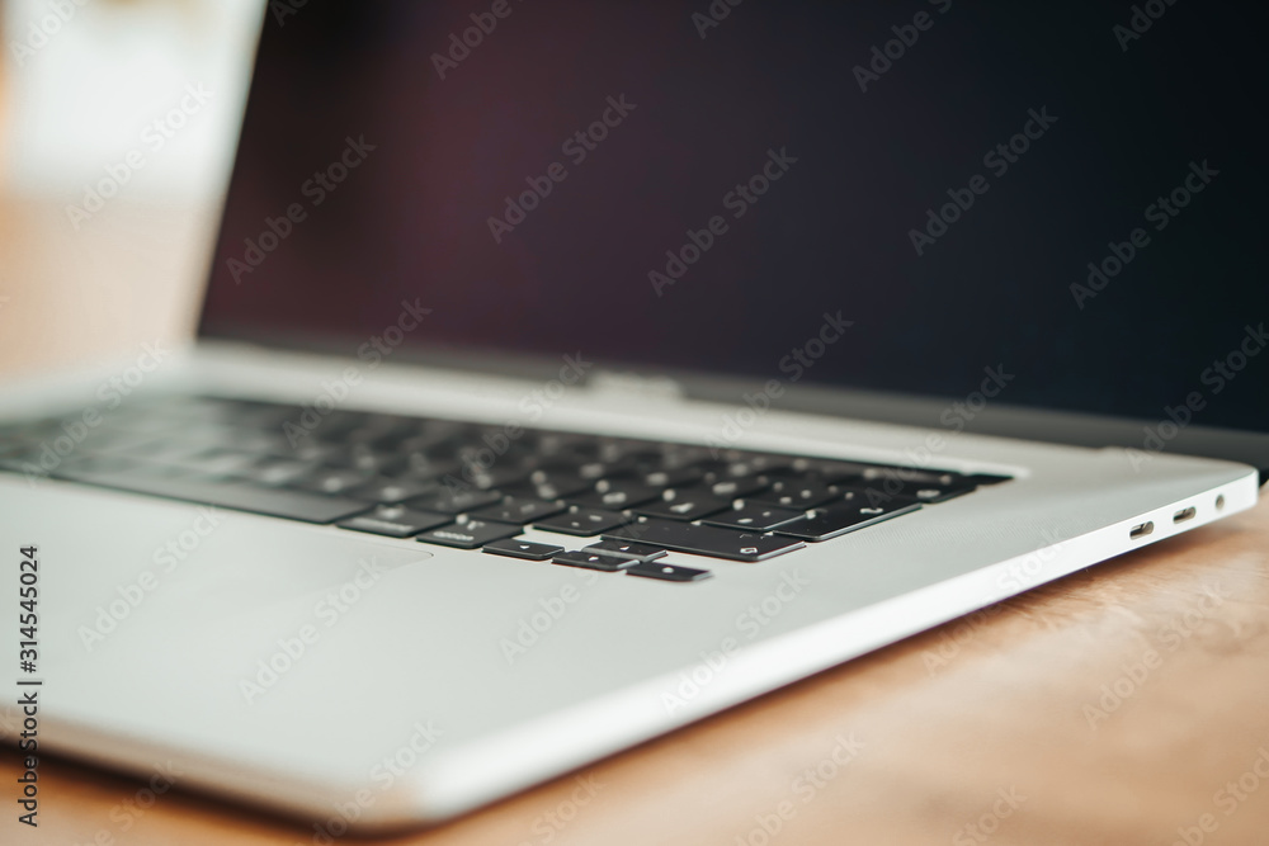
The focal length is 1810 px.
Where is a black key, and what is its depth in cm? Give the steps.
Pixel: (232, 496)
Opposite edges: (62, 473), (367, 509)
Apparent span = √((367 - 62)² + (509 - 473)²) = 307 px
True span ≈ 7.0 cm
Depth = focal length × true span / apparent span = 1810 × 7.0 / 307 = 41.3 cm
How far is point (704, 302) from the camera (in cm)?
50.4
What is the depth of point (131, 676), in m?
0.315
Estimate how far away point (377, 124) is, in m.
0.576
